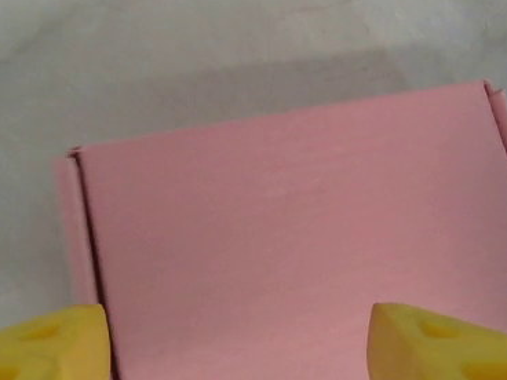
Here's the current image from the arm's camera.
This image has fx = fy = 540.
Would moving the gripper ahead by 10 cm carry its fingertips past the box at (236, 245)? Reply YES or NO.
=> YES
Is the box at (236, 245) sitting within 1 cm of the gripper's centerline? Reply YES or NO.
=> NO
